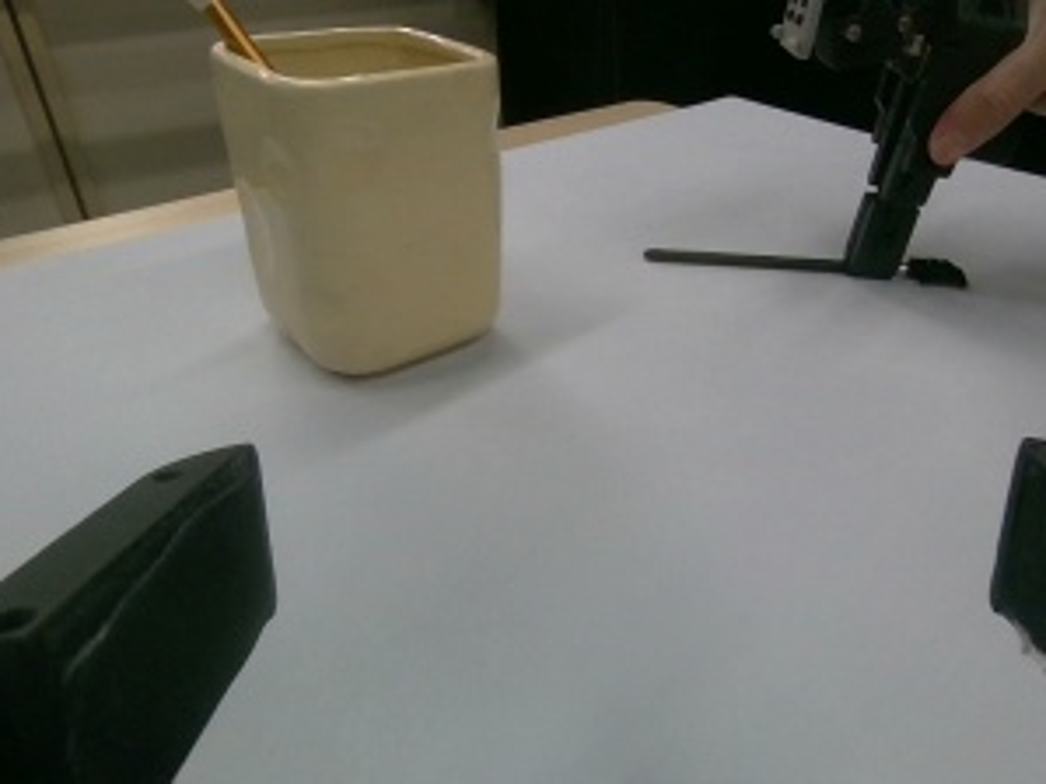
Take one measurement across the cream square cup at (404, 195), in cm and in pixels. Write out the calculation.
Physical size ≈ 9.4 cm
Endpoints: (244, 212), (498, 186)
Size in the image = √((498 - 244)² + (212 - 186)²) = 255 px
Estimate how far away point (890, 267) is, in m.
0.378
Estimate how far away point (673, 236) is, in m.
0.421
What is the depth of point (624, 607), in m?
0.210
